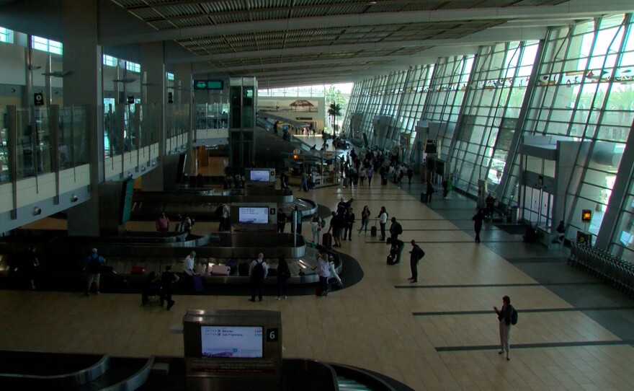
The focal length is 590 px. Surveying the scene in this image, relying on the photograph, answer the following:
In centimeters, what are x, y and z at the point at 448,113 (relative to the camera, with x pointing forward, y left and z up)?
(3794, -851, 529)

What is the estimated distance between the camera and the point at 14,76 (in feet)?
62.6

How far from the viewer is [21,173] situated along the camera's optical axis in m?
10.8

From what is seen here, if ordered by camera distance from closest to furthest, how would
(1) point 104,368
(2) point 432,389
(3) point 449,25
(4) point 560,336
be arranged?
(1) point 104,368
(2) point 432,389
(4) point 560,336
(3) point 449,25

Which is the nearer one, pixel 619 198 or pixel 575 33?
pixel 619 198

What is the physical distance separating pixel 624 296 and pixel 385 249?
6683 millimetres

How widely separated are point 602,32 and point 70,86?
18.5 metres

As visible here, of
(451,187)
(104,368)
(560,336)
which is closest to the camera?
(104,368)

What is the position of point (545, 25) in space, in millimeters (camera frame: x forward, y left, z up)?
(24422, -9531, 7070)

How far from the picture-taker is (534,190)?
21500 mm

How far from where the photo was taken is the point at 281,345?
269 inches

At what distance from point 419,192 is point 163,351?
22393mm

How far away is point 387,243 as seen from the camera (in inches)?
666

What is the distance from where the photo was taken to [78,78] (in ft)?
48.7

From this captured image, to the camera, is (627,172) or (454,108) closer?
(627,172)

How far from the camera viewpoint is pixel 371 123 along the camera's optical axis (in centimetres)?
6675

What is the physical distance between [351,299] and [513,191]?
47.0 feet

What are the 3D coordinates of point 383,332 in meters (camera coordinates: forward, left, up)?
(10.91, -1.24, -2.56)

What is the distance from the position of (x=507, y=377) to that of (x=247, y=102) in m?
36.3

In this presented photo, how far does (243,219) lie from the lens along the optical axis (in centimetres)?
1827

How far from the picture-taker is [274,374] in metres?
6.86

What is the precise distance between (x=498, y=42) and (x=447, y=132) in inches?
334

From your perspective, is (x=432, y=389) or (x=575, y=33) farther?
(x=575, y=33)
